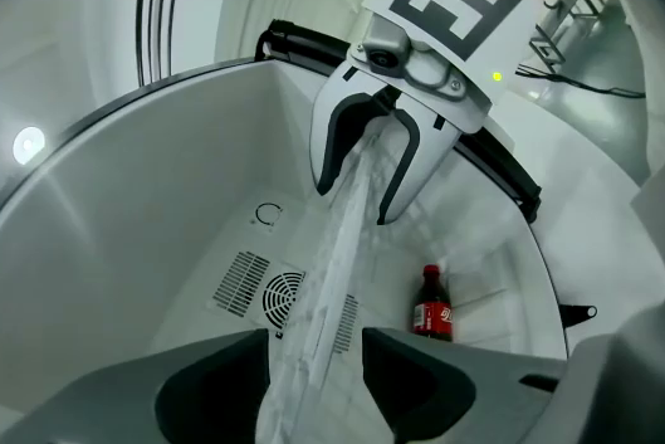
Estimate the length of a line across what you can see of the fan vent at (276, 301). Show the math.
Real size ≈ 7.0 cm
Edge pixels: (269, 320), (288, 272)
Apparent size = √((288 − 269)² + (320 − 272)²) = 52 px
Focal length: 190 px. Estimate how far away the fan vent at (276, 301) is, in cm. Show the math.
Depth = focal length × real size ÷ apparent size = 190 × 7.0 ÷ 52 = 25.6 cm
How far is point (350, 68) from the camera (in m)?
0.108
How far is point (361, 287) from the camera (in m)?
0.298
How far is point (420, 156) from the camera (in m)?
0.116
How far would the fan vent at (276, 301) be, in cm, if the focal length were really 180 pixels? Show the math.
Depth = focal length × real size ÷ apparent size = 180 × 7.0 ÷ 52 = 24.2 cm
